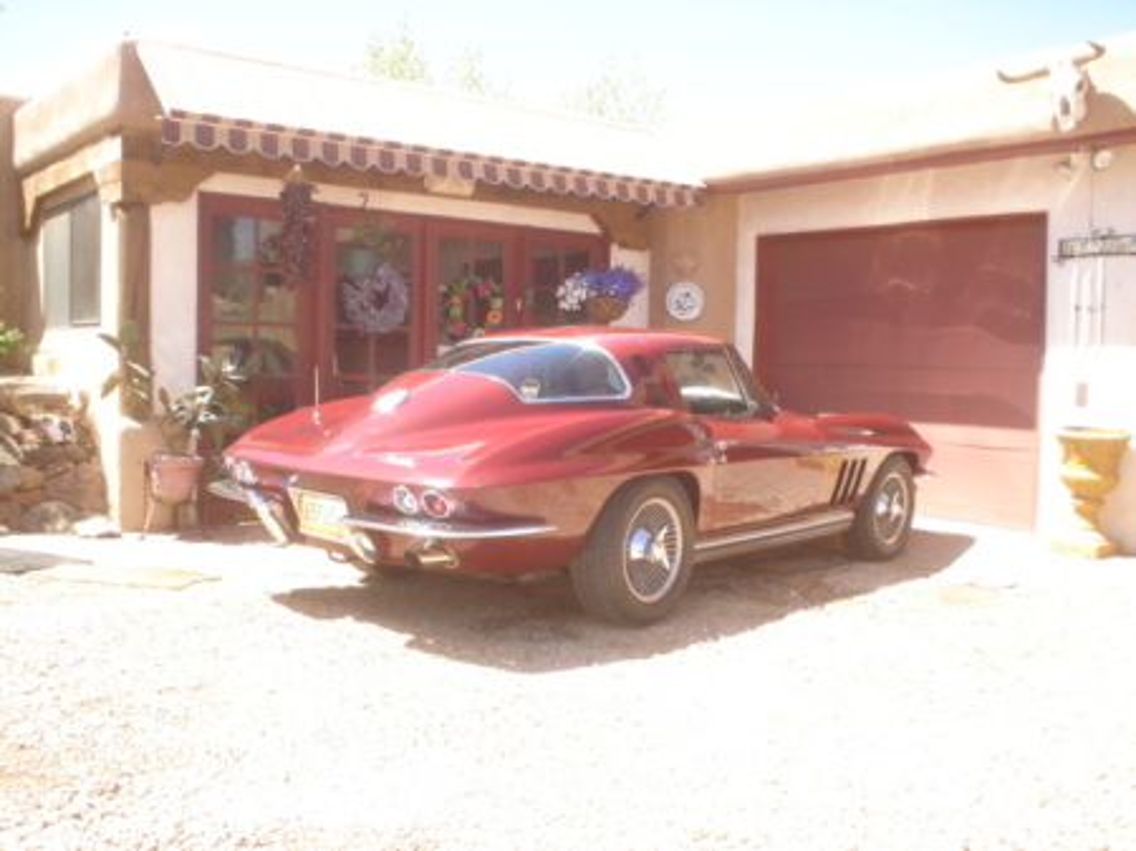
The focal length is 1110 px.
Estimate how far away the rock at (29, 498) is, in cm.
784.2
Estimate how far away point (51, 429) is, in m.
7.945
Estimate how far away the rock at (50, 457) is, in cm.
791.4
